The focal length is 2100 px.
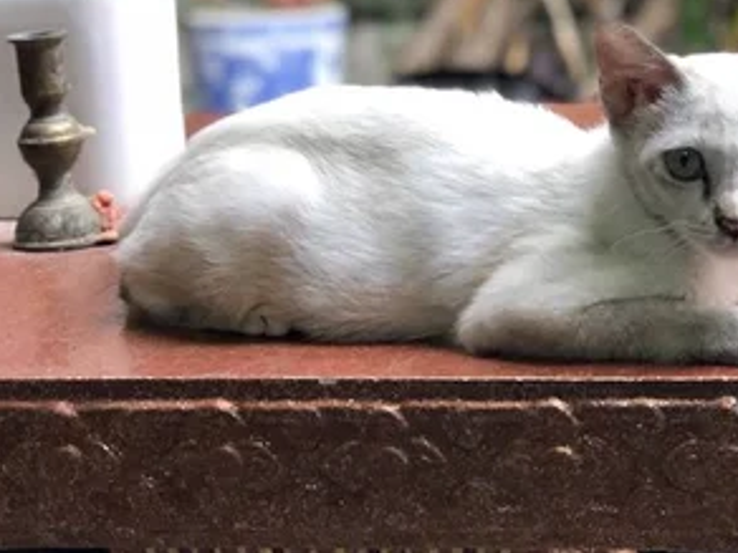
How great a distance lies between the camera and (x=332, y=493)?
108cm

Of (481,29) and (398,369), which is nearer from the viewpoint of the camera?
(398,369)

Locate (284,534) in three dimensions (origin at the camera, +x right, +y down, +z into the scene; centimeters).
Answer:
(-4, 13, 110)

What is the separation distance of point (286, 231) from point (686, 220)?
0.22 metres

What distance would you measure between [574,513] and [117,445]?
0.24m

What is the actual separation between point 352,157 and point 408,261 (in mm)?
79

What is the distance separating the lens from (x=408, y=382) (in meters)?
1.06

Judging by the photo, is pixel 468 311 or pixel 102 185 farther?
pixel 102 185

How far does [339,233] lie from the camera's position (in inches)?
45.8

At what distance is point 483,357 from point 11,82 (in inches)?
21.9

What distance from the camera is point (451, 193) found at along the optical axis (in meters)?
1.17

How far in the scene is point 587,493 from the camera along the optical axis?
1.04 metres

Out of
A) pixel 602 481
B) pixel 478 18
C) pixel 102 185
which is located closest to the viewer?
pixel 602 481

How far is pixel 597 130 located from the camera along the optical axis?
4.05 feet

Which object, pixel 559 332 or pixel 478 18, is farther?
pixel 478 18

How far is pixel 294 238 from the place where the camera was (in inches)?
45.7

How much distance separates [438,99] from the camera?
1.24 m

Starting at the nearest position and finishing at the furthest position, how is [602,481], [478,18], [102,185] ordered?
[602,481], [102,185], [478,18]

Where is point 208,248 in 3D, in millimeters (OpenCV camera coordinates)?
(-89, -16, 1177)

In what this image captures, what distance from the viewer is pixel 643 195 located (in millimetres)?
1127

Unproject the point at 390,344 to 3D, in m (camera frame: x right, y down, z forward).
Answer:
(0.01, 0.04, 1.16)

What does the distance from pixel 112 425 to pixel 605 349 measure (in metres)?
0.26

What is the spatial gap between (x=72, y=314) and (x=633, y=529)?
0.39 m
